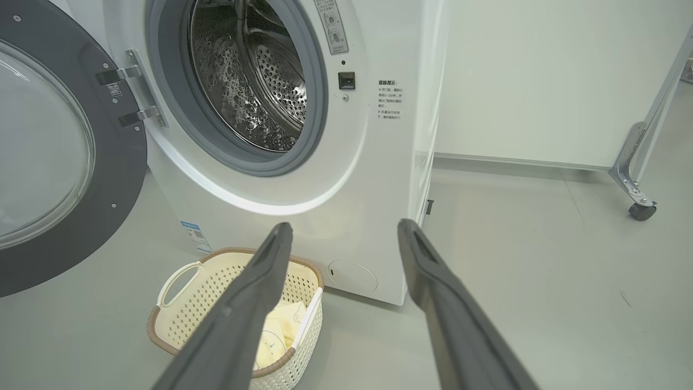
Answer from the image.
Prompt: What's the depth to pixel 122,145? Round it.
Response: That's 46 centimeters.

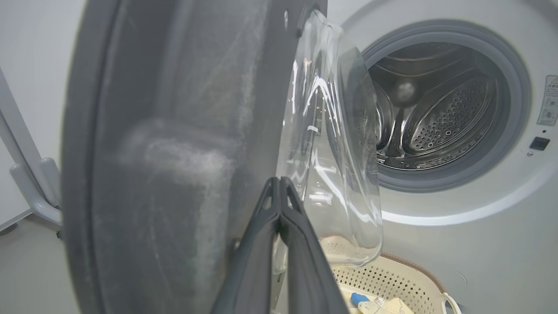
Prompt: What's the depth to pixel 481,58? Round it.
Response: That's 33 centimeters.

